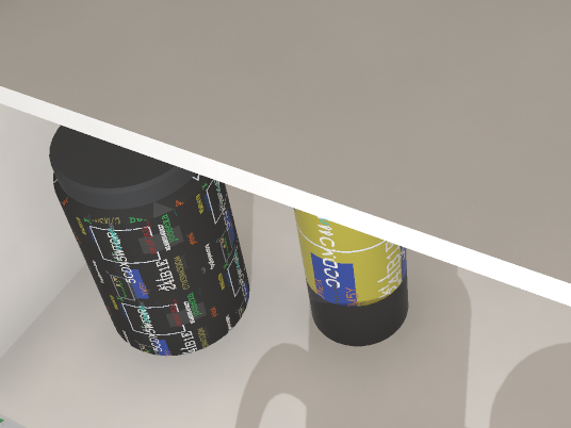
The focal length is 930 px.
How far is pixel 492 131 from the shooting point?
243mm

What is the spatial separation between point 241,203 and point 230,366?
132 millimetres

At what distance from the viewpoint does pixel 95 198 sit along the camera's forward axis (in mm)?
464

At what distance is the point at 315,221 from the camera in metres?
0.48

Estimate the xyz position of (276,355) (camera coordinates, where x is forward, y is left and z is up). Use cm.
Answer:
(55.5, 0.5, -8.4)

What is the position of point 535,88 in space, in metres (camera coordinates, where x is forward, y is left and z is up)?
(0.252, -0.069, 0.035)

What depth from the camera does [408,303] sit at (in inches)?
22.33

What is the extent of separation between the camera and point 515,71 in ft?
0.85

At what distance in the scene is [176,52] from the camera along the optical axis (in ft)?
0.93

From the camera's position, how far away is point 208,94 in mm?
267

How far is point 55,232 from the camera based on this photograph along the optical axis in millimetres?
586

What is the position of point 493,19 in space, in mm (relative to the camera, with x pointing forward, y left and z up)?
(275, -63, 59)

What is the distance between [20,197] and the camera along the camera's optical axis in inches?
21.61
